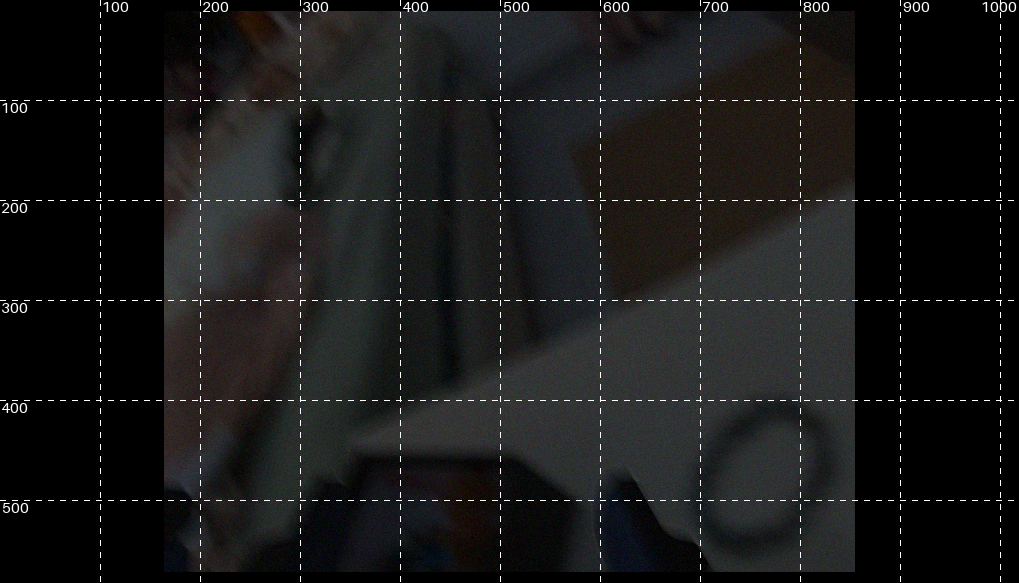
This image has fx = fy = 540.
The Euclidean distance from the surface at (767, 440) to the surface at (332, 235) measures 23 inches.
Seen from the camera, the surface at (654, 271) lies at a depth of 36 inches.
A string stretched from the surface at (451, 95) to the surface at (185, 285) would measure 29 inches.
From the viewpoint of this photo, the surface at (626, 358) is 11 inches away.
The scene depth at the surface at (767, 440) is 8 inches.
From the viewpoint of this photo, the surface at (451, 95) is 48 inches away.
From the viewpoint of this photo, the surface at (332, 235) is 26 inches away.
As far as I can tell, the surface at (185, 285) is 31 inches from the camera.
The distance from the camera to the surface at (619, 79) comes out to 56 inches.
